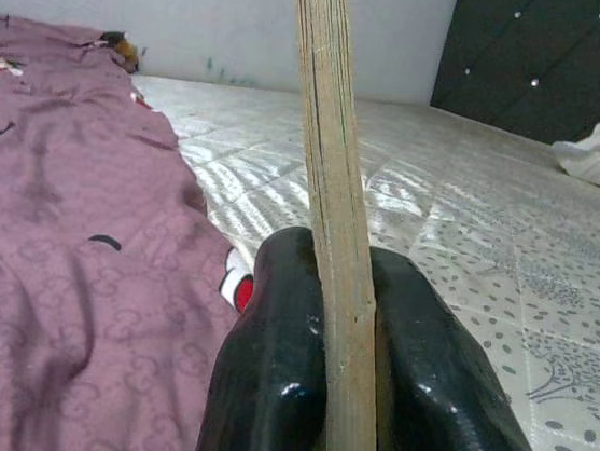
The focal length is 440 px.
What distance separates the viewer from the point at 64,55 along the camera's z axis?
1037mm

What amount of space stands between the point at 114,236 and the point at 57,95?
21.85 inches

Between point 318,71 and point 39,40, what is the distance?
4.052 ft

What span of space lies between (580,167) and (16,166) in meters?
1.01

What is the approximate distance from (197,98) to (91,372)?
936mm

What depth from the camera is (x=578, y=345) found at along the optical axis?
0.32m

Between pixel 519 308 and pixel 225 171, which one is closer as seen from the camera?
pixel 519 308

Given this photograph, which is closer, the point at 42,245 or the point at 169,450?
the point at 169,450

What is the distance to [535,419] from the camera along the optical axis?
0.24 metres

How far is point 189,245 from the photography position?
0.972 ft

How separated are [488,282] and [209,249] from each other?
0.813 ft

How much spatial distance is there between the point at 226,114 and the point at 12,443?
810mm

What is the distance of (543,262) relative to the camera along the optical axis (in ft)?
1.47

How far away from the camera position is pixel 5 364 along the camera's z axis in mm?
162

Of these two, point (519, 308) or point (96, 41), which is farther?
point (96, 41)

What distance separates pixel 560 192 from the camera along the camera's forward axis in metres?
0.77

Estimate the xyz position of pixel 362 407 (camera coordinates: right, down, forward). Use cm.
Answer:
(0.9, 2.6, 6.2)

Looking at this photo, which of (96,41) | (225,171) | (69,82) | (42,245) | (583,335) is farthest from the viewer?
(96,41)

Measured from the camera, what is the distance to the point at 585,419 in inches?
9.72

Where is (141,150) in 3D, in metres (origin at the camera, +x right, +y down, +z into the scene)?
(-0.183, -0.086, 0.509)

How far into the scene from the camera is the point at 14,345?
0.17m

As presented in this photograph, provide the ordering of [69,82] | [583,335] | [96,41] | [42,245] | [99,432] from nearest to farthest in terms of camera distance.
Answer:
[99,432] < [42,245] < [583,335] < [69,82] < [96,41]

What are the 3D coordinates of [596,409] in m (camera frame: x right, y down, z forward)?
(0.176, 0.109, 0.255)
